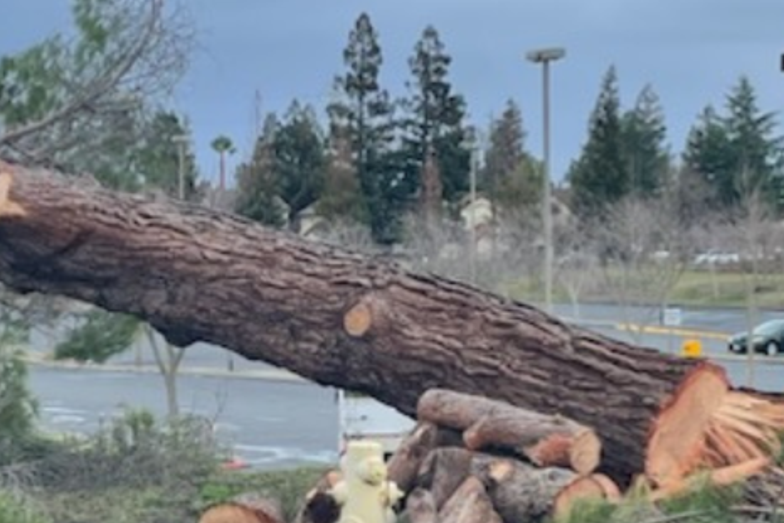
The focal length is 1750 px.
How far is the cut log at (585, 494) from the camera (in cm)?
663.3
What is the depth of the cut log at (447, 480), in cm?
685.2
